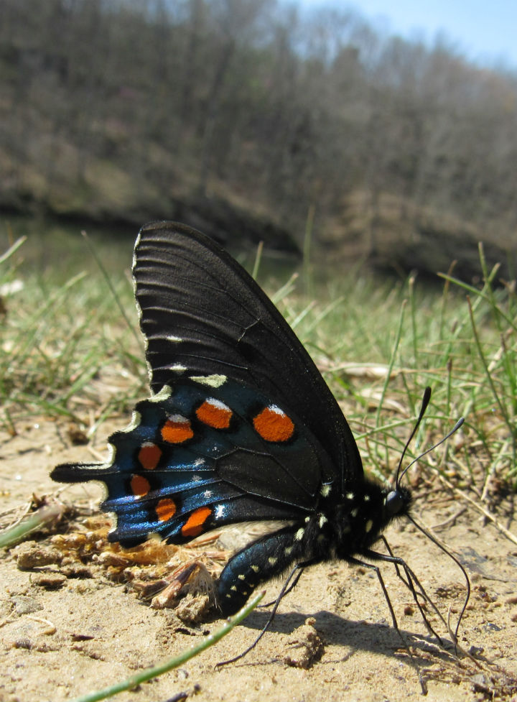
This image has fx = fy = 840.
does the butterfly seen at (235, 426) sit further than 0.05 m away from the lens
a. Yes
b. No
a
